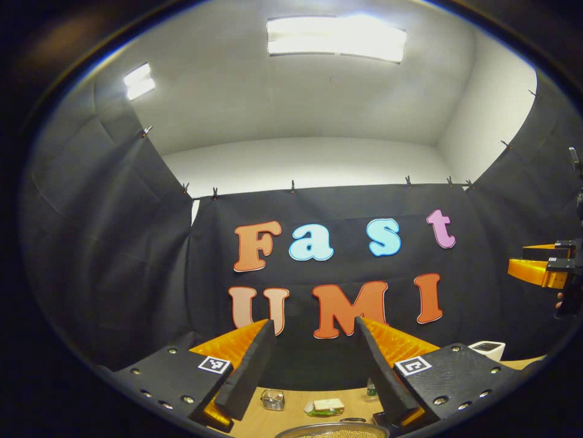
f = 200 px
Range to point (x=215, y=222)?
1.153 meters.
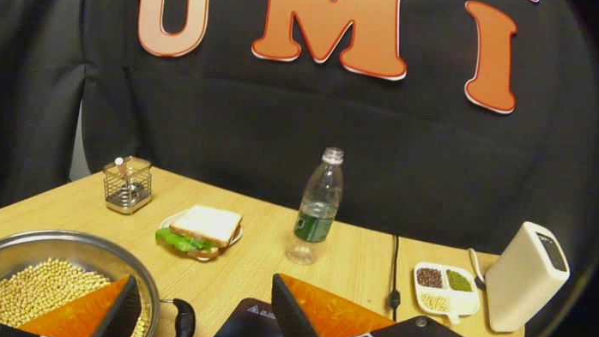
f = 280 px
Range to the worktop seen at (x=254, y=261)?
0.437 meters.
